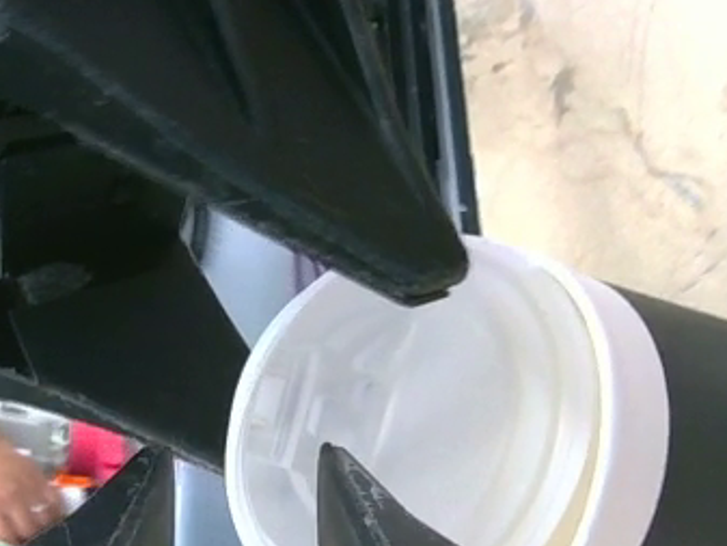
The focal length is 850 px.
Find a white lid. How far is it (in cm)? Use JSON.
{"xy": [460, 398], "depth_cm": 17.6}
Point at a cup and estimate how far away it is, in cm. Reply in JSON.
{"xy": [643, 456], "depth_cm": 15.7}
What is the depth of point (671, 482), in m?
0.161
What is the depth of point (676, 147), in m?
0.295
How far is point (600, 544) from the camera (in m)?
0.158
